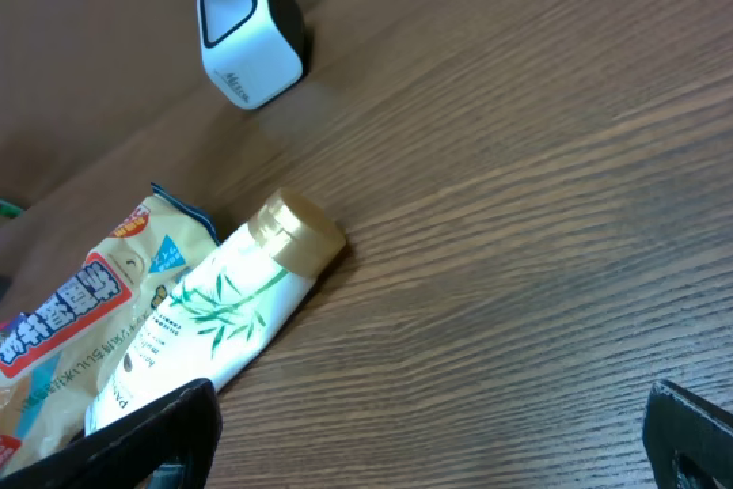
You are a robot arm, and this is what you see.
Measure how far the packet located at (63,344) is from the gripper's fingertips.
Close to 31.7 centimeters.
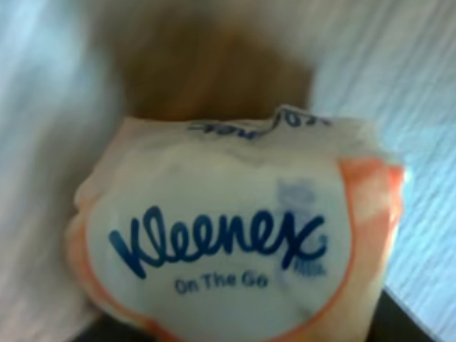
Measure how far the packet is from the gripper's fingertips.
Close to 3.5 centimeters.
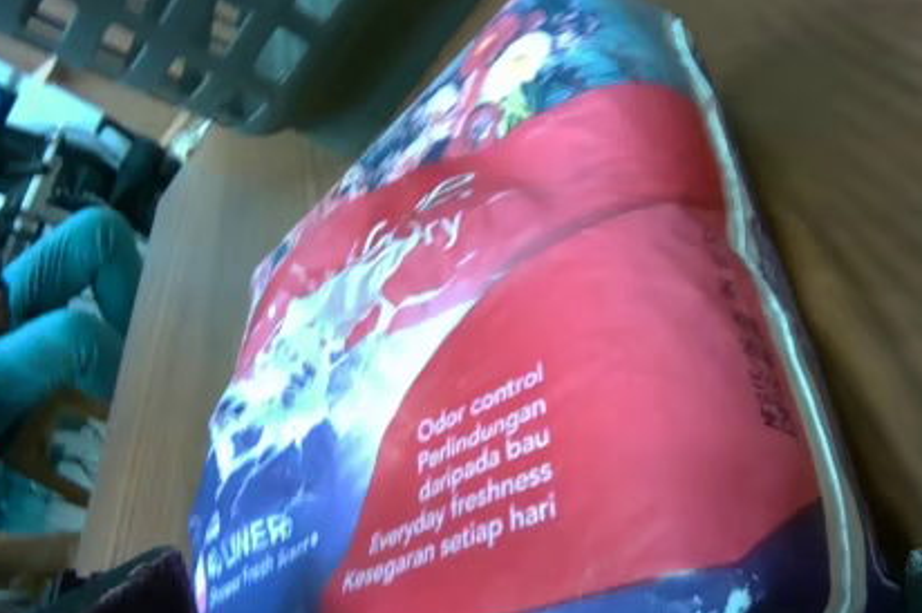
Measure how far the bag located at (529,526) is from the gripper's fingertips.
Close to 0.8 centimeters.
